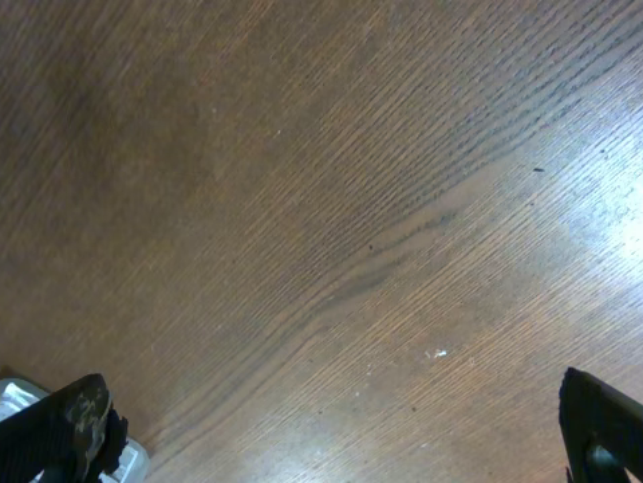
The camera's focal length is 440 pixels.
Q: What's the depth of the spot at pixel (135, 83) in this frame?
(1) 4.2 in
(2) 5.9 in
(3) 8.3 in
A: (3)
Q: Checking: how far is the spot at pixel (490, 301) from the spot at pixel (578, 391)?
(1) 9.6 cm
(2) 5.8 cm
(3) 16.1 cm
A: (3)
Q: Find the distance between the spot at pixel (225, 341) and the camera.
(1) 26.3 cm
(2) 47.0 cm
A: (1)
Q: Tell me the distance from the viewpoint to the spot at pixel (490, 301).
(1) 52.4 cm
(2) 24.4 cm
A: (2)
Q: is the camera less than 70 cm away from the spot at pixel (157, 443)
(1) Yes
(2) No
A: (1)
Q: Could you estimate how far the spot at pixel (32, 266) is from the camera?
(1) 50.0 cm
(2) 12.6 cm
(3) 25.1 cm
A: (3)
